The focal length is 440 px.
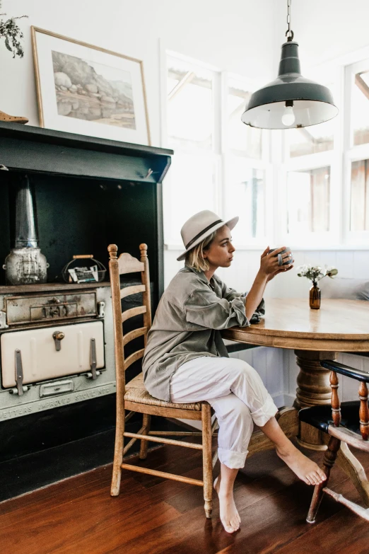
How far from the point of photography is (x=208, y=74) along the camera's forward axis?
356cm

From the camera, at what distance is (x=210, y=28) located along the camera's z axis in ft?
11.2

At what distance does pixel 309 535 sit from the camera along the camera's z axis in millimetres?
1768

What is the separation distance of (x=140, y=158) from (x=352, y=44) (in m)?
1.87

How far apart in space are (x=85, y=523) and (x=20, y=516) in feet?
0.99

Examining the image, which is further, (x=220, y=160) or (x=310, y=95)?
(x=220, y=160)

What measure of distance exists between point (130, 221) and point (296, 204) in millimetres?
1592

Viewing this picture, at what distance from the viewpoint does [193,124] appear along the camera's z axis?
3.54 metres

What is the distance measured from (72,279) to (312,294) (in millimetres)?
1431

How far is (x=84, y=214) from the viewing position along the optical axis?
10.2 ft

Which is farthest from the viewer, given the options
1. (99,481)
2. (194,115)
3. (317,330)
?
(194,115)

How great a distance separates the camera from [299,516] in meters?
1.91

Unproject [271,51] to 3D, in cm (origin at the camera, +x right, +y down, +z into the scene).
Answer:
(77, -198, 387)

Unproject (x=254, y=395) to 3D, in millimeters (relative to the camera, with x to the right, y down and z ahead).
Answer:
(282, 482, 1783)

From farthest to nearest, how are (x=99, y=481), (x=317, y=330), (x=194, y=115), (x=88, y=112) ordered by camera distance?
1. (x=194, y=115)
2. (x=88, y=112)
3. (x=99, y=481)
4. (x=317, y=330)

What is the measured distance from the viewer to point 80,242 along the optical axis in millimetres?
3100

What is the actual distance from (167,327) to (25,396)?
0.98 m

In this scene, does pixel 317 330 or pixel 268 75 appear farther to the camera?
pixel 268 75

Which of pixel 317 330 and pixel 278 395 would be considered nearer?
pixel 317 330

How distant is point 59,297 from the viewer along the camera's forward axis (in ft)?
8.28

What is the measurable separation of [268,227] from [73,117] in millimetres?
2012

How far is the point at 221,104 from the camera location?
3.60 meters

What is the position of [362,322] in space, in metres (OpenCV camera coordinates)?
(0.81, 0.21, 2.00)
